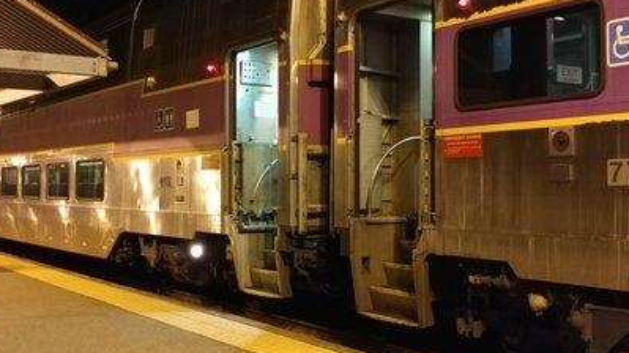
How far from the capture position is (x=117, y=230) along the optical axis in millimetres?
11284

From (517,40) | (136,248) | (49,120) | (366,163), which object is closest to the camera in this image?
(517,40)

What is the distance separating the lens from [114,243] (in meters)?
11.5

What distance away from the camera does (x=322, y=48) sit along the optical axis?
8.06m

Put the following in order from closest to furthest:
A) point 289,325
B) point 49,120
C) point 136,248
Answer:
point 289,325
point 136,248
point 49,120

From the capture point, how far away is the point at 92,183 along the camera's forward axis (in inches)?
473

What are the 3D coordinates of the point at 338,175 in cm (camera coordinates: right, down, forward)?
(20, -1, 737)

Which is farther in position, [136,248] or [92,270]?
[92,270]

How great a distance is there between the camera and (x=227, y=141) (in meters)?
8.92

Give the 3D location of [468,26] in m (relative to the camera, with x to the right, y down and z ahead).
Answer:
(1.07, -1.04, 5.94)

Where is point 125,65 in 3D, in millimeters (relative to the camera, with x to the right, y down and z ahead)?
(-2536, -1490, 11323)

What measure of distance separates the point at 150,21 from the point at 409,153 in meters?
4.87

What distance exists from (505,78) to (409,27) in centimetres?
212

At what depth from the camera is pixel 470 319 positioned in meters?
6.23

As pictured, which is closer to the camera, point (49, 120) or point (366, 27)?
point (366, 27)

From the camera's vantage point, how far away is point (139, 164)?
422 inches

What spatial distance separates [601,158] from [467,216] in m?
1.13

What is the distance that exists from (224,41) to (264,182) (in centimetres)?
159

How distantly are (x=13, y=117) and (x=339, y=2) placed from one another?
10.2 m

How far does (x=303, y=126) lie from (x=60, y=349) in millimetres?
2887

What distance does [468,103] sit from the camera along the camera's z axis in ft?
19.5

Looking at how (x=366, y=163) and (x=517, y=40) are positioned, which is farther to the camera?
(x=366, y=163)

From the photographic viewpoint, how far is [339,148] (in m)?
7.33
